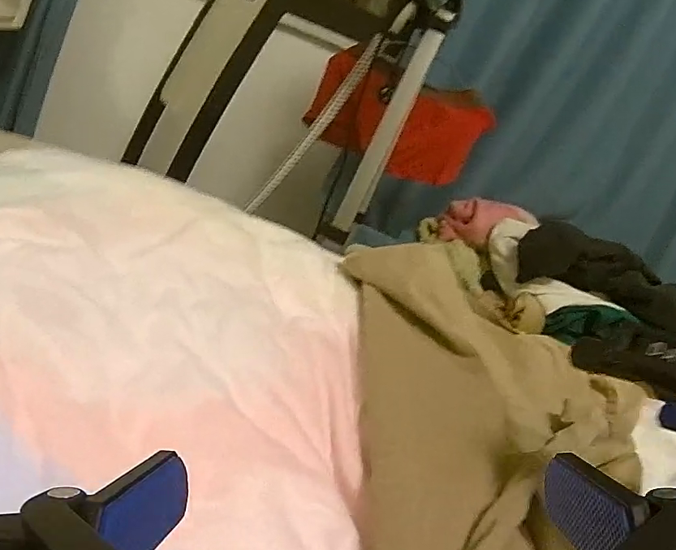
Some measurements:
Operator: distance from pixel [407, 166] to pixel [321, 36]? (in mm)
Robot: ~528mm
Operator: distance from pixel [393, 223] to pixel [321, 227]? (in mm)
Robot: ~441mm
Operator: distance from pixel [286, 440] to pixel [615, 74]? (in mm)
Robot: ~1435mm
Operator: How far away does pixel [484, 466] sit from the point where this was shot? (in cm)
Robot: ~34.4cm
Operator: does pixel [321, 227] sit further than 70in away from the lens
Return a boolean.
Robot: false
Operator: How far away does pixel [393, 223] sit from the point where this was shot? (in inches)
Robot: ~58.4in
